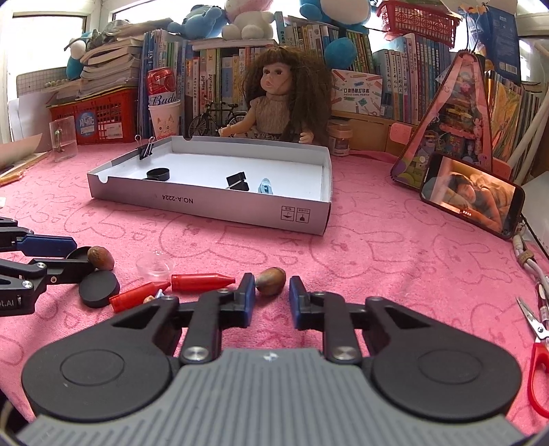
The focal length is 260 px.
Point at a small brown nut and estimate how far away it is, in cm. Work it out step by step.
Location: (269, 282)
Endpoints: (270, 267), (270, 296)
Span in pixels = 296 - 267 = 29 px
True span ≈ 1.9 cm
Depth = focal length · true span / span in pixels = 260 · 1.9 / 29 = 17.0 cm
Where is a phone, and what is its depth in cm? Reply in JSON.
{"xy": [456, 186], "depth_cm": 30.1}
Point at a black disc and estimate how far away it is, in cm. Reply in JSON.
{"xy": [100, 285], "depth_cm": 15.2}
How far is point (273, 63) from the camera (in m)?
0.42
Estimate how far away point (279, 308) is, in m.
0.16
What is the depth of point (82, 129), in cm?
59.1
